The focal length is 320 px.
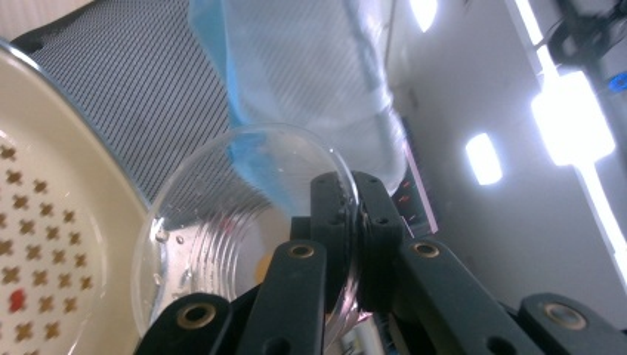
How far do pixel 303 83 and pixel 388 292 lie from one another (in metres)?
0.11

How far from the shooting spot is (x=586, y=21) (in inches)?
41.26

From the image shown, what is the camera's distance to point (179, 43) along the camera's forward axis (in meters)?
0.18

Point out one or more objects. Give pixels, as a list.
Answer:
- clear plastic cup [224, 228]

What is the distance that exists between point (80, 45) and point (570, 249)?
259.4cm

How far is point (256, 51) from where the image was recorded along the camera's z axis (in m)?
0.16

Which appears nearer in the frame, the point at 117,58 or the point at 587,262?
the point at 117,58

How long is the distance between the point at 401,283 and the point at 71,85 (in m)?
0.23

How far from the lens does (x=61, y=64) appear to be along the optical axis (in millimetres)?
197

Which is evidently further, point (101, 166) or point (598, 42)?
point (598, 42)

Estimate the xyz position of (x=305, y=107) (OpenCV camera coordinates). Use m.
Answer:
(-0.004, -0.036, 0.165)

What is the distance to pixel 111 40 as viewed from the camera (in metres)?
0.19

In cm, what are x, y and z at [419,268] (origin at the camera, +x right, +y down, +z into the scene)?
(2.1, 1.8, 6.4)

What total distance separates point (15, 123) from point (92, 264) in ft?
0.24

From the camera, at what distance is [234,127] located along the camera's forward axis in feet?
0.51

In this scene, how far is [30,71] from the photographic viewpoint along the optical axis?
131 mm

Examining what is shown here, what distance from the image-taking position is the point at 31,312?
128mm

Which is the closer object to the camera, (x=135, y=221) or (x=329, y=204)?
(x=329, y=204)
